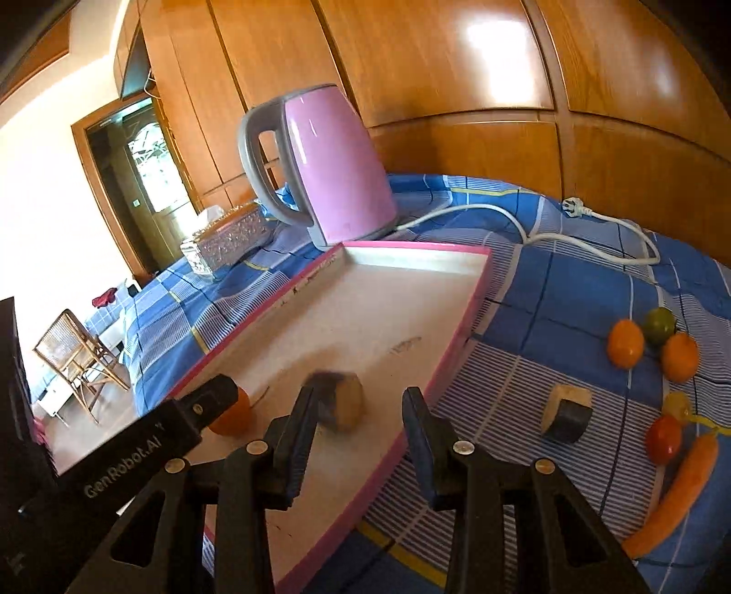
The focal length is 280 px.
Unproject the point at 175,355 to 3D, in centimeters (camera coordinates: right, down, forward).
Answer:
(-23.5, 4.8, 30.1)

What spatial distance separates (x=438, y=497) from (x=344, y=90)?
0.635m

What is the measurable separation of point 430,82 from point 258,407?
52.4cm

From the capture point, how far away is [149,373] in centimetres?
30.5

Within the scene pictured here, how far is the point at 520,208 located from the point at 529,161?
0.088 metres

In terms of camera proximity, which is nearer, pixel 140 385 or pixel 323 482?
pixel 323 482

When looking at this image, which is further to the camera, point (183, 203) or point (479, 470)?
point (183, 203)

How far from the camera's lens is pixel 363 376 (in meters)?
0.203

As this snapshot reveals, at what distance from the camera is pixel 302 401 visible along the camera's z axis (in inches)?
4.10

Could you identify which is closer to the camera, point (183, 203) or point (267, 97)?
point (267, 97)

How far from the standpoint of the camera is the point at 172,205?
3212 mm

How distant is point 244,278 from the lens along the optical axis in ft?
1.499

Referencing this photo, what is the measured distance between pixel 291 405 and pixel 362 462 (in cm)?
7.5

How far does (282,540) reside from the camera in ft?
0.382

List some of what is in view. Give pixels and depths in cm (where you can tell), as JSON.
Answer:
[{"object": "brown slice", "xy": [341, 400]}, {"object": "bed", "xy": [571, 292], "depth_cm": 20.4}]

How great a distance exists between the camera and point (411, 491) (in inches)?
5.12

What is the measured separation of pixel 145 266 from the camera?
2038 millimetres

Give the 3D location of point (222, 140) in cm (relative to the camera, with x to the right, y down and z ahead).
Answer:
(-49.6, -64.3, 77.2)
